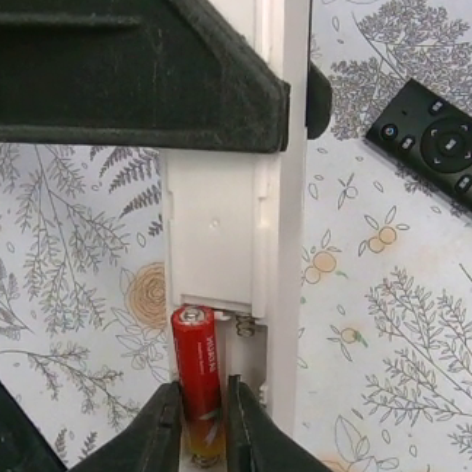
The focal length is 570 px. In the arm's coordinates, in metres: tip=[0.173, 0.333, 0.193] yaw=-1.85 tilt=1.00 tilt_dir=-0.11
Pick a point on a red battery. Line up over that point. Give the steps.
Red battery: at (194, 322)
Spot straight below the gripper: (203, 394)
Gap right in the image ≈ 0.003 m
Gap up in the image ≈ 0.016 m
Image right, in the arm's axes = (cos(yaw), sin(yaw)) = (cos(-1.85), sin(-1.85)) = (-0.276, -0.961)
Image up, in the arm's axes = (-sin(yaw), cos(yaw)) = (0.961, -0.276)
Move = gap right · image right + gap up · image up = 0.003 · (-0.276, -0.961) + 0.016 · (0.961, -0.276) = (0.015, -0.007) m
Target = tip + move = (0.173, 0.333) + (0.015, -0.007) = (0.188, 0.326) m
Length of the move = √(0.015² + (-0.007)²) = 0.017 m
Lined up already (within 0.02 m)? 0.017 < 0.02, so yes
